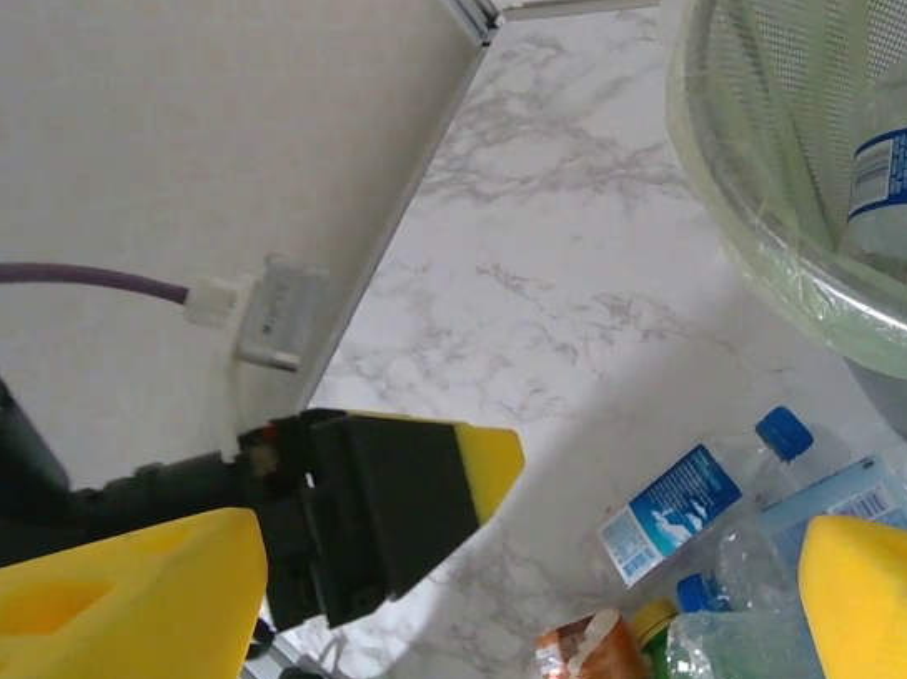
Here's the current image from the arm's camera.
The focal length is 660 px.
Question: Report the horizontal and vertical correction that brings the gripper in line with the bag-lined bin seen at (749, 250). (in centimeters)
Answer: Right 6.5 centimeters, then up 0.1 centimeters

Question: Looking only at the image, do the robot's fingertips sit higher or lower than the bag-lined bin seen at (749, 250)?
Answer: Lower

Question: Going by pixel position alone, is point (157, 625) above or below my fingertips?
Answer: Below

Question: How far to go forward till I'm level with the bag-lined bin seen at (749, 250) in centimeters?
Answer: 11.8 centimeters

